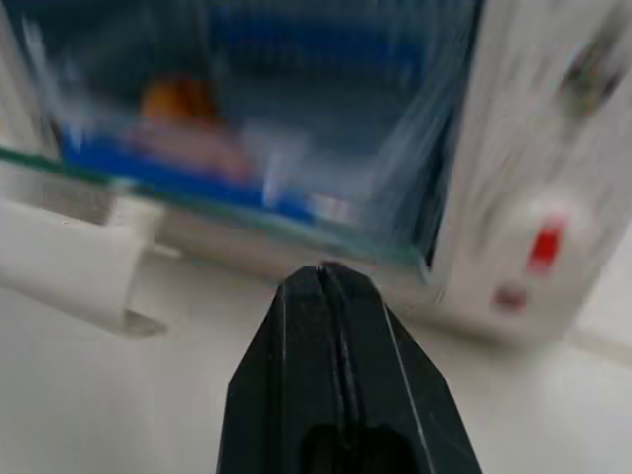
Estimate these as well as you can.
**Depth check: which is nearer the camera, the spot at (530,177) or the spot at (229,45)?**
spot at (530,177)

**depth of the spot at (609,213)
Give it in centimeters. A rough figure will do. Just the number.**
15

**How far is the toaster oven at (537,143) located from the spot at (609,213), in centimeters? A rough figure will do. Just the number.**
3

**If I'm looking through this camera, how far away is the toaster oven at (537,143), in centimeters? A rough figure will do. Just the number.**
15

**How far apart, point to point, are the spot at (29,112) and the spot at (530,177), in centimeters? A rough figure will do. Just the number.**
26

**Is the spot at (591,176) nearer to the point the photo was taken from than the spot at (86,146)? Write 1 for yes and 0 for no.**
1

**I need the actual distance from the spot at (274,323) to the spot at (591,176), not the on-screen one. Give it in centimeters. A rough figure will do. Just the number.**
12

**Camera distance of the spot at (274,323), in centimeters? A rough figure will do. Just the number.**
7

